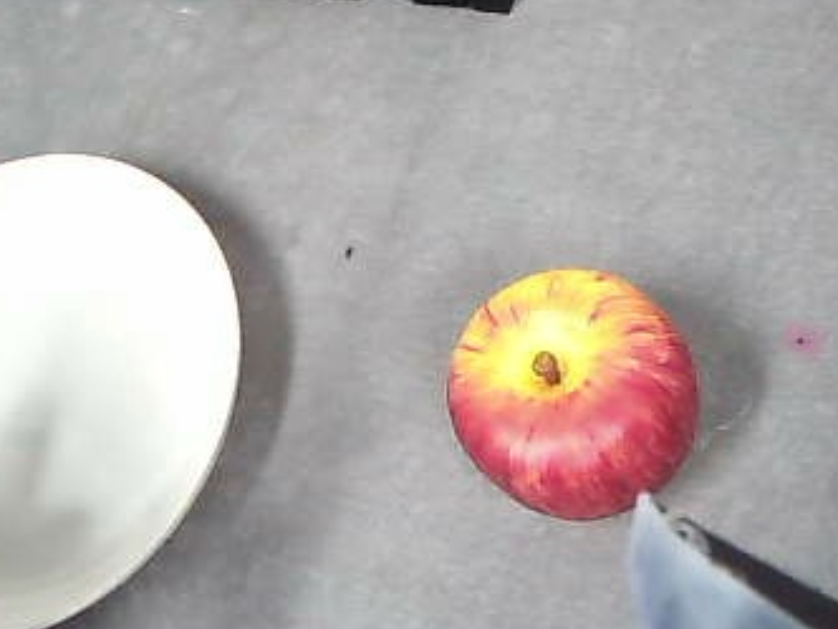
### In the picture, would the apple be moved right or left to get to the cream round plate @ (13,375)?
Left

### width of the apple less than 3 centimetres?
No

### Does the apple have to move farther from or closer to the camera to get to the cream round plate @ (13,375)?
Farther

